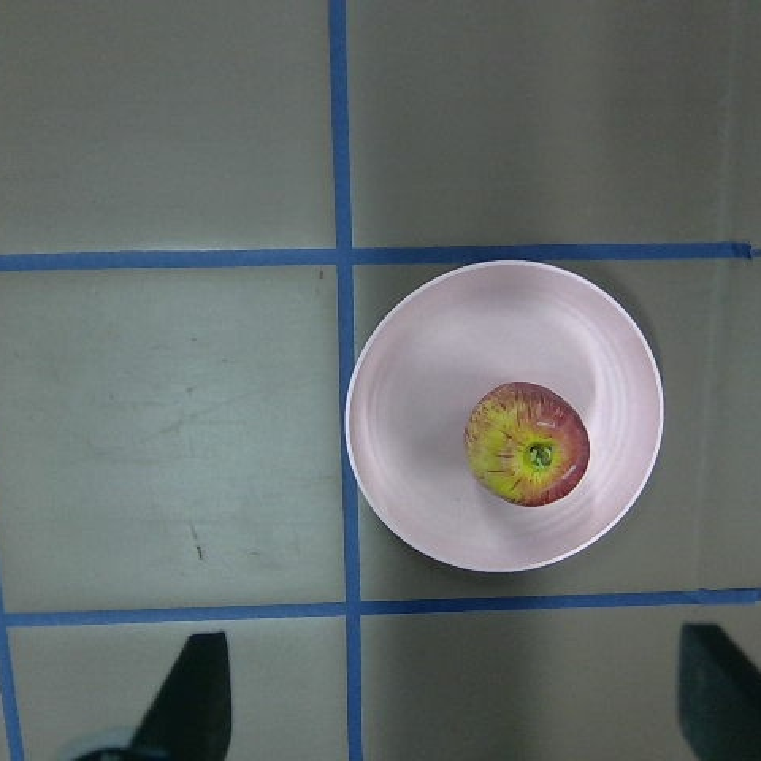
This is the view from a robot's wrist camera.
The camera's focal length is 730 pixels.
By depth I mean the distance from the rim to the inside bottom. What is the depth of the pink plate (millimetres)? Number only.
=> 18
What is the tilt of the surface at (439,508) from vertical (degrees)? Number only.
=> 73
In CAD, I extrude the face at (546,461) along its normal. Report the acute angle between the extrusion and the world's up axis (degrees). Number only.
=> 7
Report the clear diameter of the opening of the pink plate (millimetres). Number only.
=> 192
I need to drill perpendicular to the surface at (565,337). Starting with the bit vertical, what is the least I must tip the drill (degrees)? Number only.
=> 7
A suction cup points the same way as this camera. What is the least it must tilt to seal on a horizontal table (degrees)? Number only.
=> 11
